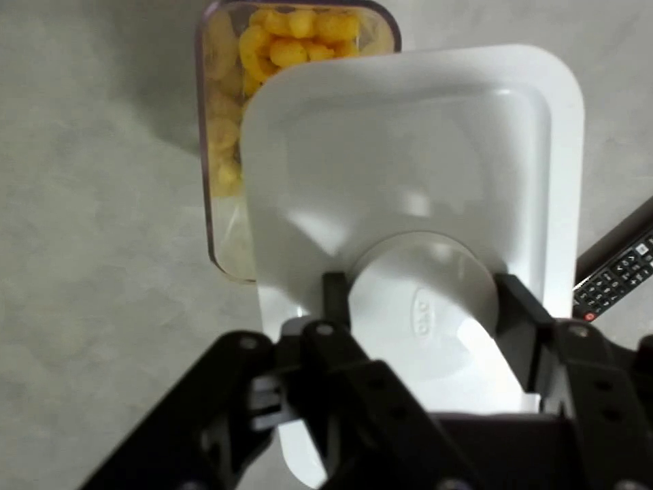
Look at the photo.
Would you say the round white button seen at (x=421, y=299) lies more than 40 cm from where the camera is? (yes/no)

No.

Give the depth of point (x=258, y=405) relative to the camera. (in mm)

114 mm.

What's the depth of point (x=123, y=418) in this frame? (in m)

0.551 m.

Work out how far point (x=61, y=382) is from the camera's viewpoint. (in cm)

52.6 cm.

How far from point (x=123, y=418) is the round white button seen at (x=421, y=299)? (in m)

0.493 m.

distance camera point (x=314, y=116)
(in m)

0.161 m.

